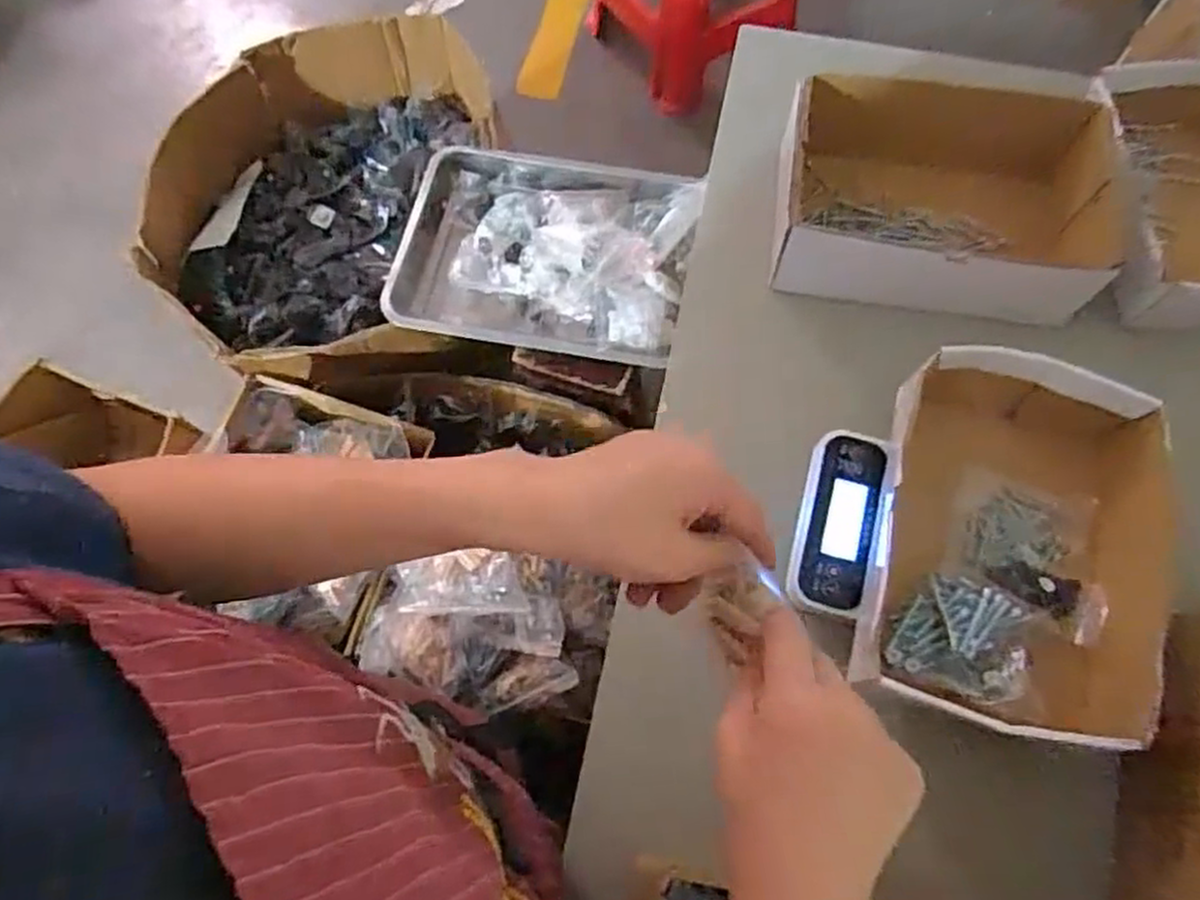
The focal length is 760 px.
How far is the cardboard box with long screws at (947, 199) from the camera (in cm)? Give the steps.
Opposite edges: (777, 188), (1124, 225)
Physical size ≈ 29.6 cm
Apparent size = √((1124 − 777)² + (225 − 188)²) = 349 px
Distance from the camera = focal length × physical size / apparent size = 760 × 29.6 / 349 = 64.5 cm
